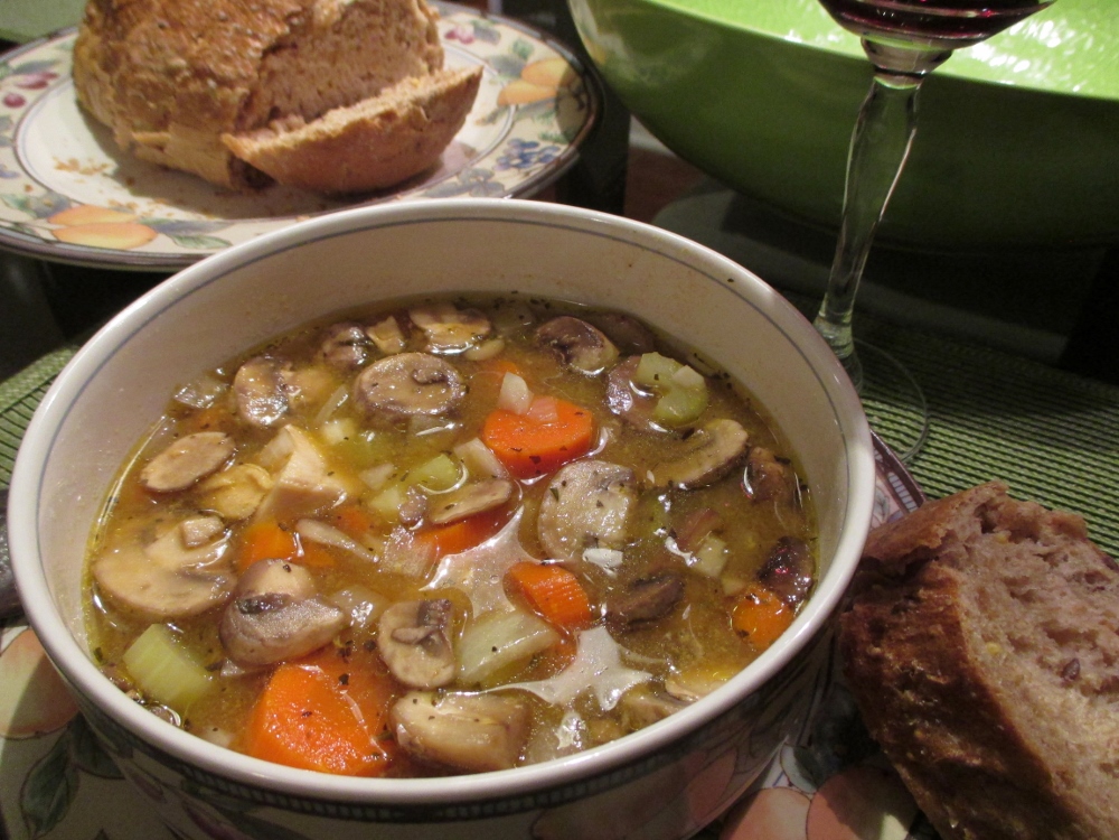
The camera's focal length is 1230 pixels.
Tell me how far into the scene the celery piece at pixel <501, 643> sits, measured from the camera. (Unit: centimeters) Digits only. 23.2
how long the soup at pixel <445, 539> in real life
(Unit: centimeters) Digits only. 14.9
How wide must the gripper open to fit around the wine glass stem at pixel <866, 199> in centimeters? Digits only. 1.1
